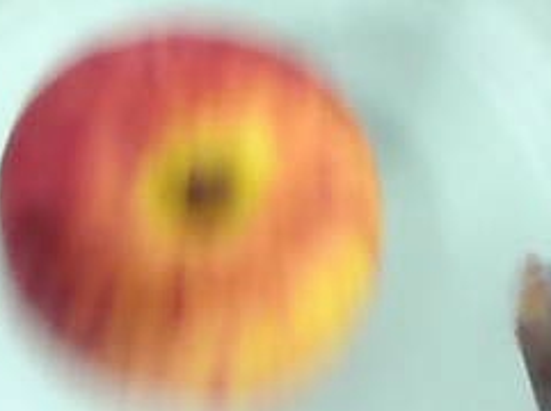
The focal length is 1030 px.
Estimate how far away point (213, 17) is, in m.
0.240
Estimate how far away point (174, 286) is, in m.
0.162
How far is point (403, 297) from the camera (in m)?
0.219
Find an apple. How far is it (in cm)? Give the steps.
Location: (190, 204)
Opposite edges: (0, 167), (375, 260)
Apparent span = sqrt((375 - 0)^2 + (260 - 167)^2) = 386 px
Physical span: about 6.3 cm
Depth = focal length * physical span / apparent span = 1030 * 6.3 / 386 = 16.8 cm
